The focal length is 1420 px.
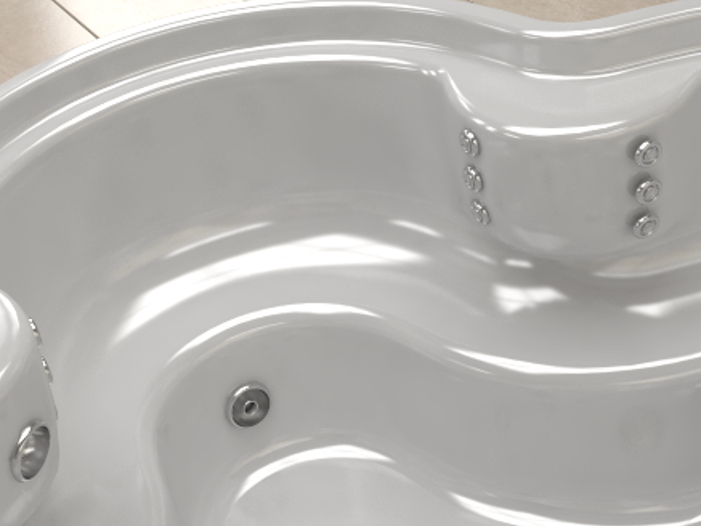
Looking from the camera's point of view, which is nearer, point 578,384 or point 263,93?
point 578,384

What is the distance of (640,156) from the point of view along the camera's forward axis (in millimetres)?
1955

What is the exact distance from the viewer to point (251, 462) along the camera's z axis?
2.33 m

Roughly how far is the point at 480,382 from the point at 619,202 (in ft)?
1.11

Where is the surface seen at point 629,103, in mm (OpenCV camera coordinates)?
(383, -221, 1986)

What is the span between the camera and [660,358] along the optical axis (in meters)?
2.08

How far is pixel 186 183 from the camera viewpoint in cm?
231

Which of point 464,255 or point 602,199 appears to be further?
point 464,255

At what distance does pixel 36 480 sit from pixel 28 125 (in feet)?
2.05

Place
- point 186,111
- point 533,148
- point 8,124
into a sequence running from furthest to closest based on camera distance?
point 186,111 > point 8,124 > point 533,148

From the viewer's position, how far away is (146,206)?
2296 millimetres

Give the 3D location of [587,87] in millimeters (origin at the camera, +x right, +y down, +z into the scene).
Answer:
(335, -250, 2038)

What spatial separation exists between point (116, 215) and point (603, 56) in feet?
2.62

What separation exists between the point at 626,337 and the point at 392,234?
0.42 m

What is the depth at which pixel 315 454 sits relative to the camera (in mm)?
2346

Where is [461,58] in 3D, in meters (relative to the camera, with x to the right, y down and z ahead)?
(0.17, -0.31, 2.15)

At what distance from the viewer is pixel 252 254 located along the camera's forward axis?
2363 mm

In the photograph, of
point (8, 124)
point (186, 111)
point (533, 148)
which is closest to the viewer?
point (533, 148)

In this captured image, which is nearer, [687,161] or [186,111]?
[687,161]

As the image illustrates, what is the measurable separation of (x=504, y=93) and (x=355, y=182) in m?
0.38

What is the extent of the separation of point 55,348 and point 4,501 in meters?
0.51

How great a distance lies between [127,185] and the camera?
2.26 m

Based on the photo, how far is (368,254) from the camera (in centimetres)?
234
